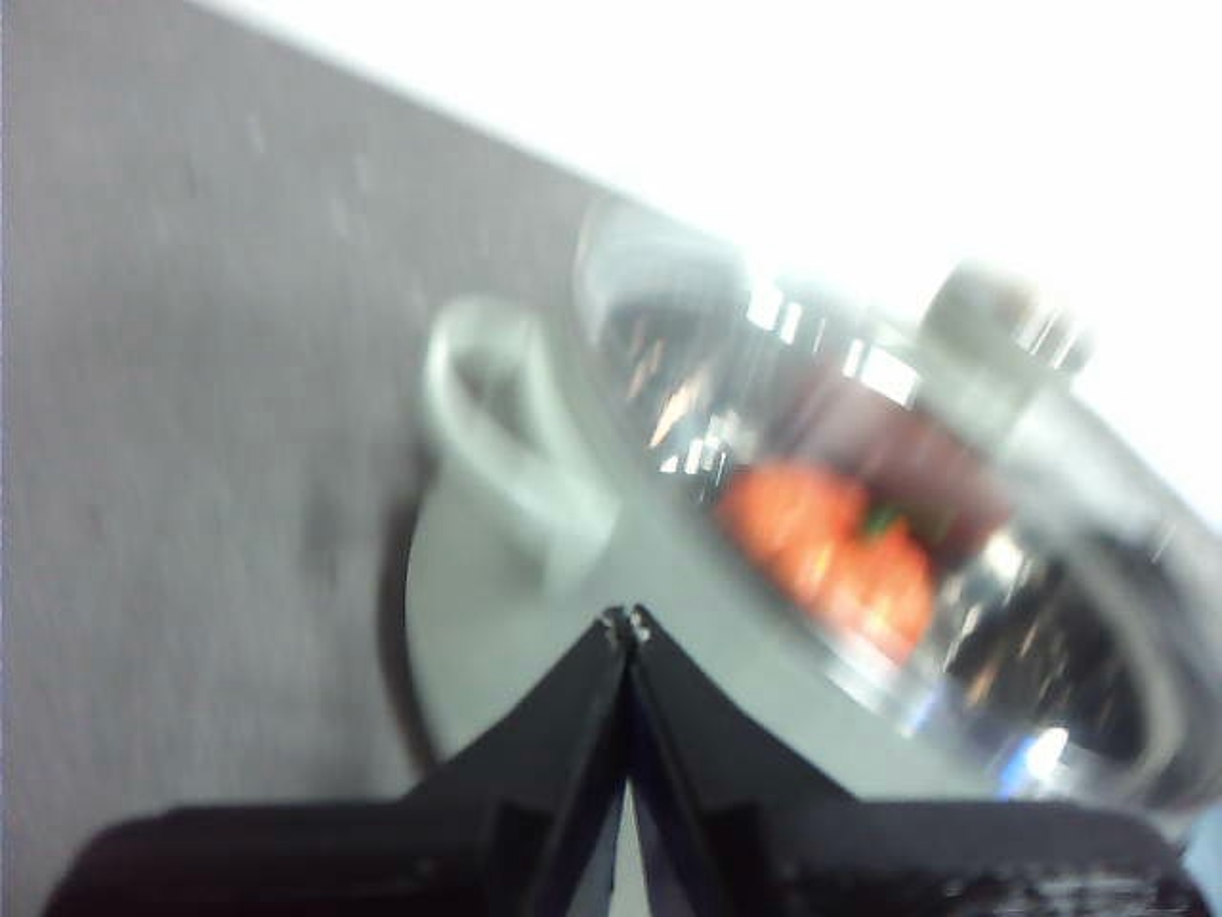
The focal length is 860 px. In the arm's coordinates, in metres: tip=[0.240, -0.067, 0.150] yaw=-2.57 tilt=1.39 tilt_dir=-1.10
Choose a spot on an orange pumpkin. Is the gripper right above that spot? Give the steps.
Orange pumpkin: pixel (831, 551)
Spot straight below the gripper: below the image
Offset right in the image ≈ 0.102 m
Offset up in the image ≈ 0.128 m
Image right, in the arm's axes = (cos(yaw), sin(yaw)) = (cos(-2.57), sin(-2.57)) = (-0.841, -0.541)
Image up, in the arm's axes = (-sin(yaw), cos(yaw)) = (0.541, -0.841)
Move = offset right * image right + offset up * image up = 0.102 * (-0.841, -0.541) + 0.128 * (0.541, -0.841) = (-0.017, -0.163) m
Target = tip + move = (0.240, -0.067) + (-0.017, -0.163) = (0.223, -0.230) m
Length of the move = sqrt((-0.017)^2 + (-0.163)^2) = 0.164 m
Lined up (within 0.02 m)? 0.164 >= 0.02, so no
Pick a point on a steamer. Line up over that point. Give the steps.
Steamer: pixel (518, 633)
Spot straight below the gripper: below the image
Offset right in the image ≈ 0.007 m
Offset up in the image ≈ 0.069 m
Image right, in the arm's axes = (cos(yaw), sin(yaw)) = (cos(-2.57), sin(-2.57)) = (-0.841, -0.541)
Image up, in the arm's axes = (-sin(yaw), cos(yaw)) = (0.541, -0.841)
Move = offset right * image right + offset up * image up = 0.007 * (-0.841, -0.541) + 0.069 * (0.541, -0.841) = (0.031, -0.062) m
Target = tip + move = (0.240, -0.067) + (0.031, -0.062) = (0.271, -0.129) m
Length of the move = sqrt(0.031^2 + (-0.062)^2) = 0.069 m
Lined up before moving (within 0.02 m)? 0.069 >= 0.02, so no
